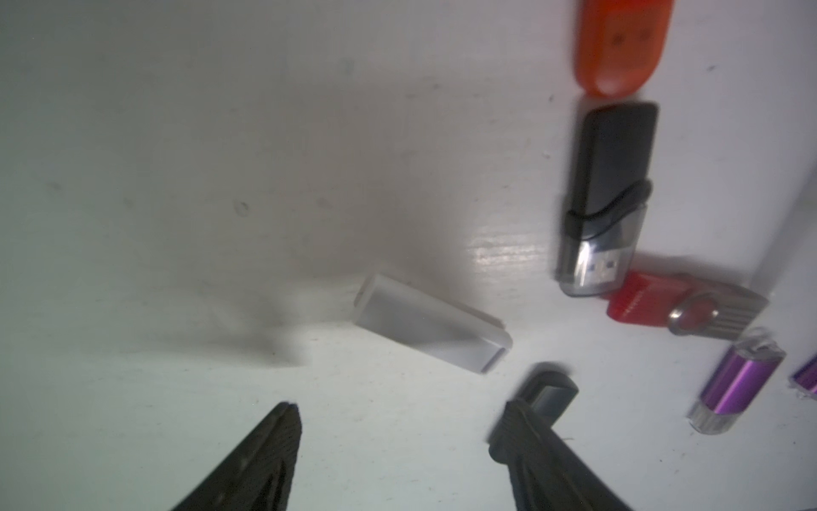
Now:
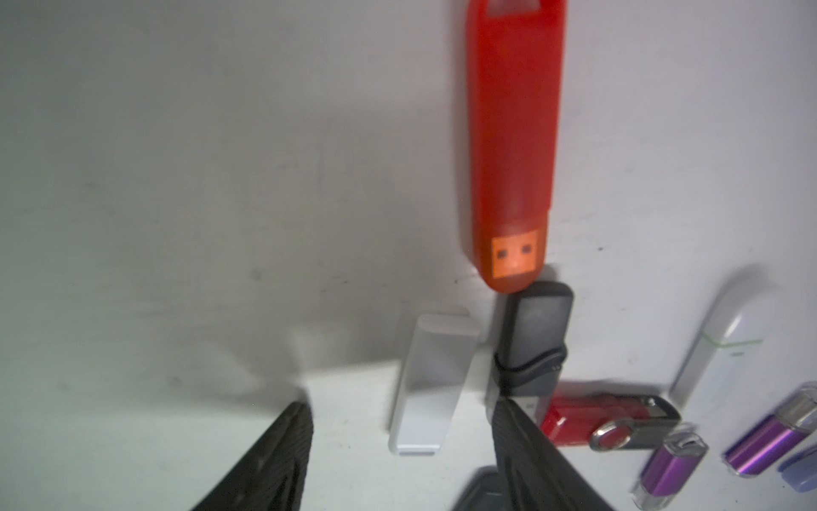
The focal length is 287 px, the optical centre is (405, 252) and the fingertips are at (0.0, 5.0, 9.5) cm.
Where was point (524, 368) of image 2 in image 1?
[602, 214]
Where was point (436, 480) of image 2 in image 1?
[492, 376]
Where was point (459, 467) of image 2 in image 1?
[518, 361]
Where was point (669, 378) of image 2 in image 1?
[753, 265]
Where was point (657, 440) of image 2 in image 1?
[736, 330]
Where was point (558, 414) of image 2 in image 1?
[638, 282]
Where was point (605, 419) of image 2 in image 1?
[688, 292]
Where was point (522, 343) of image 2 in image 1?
[601, 180]
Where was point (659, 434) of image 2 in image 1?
[740, 321]
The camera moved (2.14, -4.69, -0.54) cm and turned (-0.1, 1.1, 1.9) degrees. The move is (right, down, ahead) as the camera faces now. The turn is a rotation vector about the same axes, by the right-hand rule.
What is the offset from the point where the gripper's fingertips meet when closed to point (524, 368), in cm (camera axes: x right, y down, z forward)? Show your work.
Same point in image 1: (602, 214)
Lens distortion: small
Without the rotation = (602, 214) rotated by (0.1, -1.1, -1.9) degrees = (593, 208)
Disparity in y = 208 - 368 = -160 px
Pixels from centre = 208 - 252 = -44 px
Depth = (focal length × move down - pixels from centre × move ahead) / disparity = (287 × (-4.69) - (-44) × (-0.54)) / (-160) = (-1346.03 - 23.76) / (-160) = -1369.79 / (-160) = 8.6 cm
Right of the camera ≈ 3.6 cm
Down from the camera ≈ 3.3 cm
Offset = (right, down, depth) - fingertips = (3.6, 3.3, 8.6) - (0.0, 5.0, 9.5) = (3.6, -1.7, -0.9) cm
Between the fingers? no
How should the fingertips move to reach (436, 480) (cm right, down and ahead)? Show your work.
Same point in image 1: (492, 376)
Lens distortion: small
Without the rotation = (492, 376) rotated by (0.1, -1.1, -1.9) degrees = (490, 372)
Disparity in y = 372 - 480 = -108 px
Pixels from centre = 372 - 252 = 120 px
Depth = (focal length × move down - pixels from centre × move ahead) / disparity = (287 × (-4.69) - 120 × (-0.54)) / (-108) = (-1346.03 - (-64.8)) / (-108) = -1281.23 / (-108) = 11.9 cm
Right of the camera ≈ 1.3 cm
Down from the camera ≈ 8.9 cm
Offset = (right, down, depth) - fingertips = (1.3, 8.9, 11.9) - (0.0, 5.0, 9.5) = (1.3, 3.9, 2.4) cm
Between the fingers? no
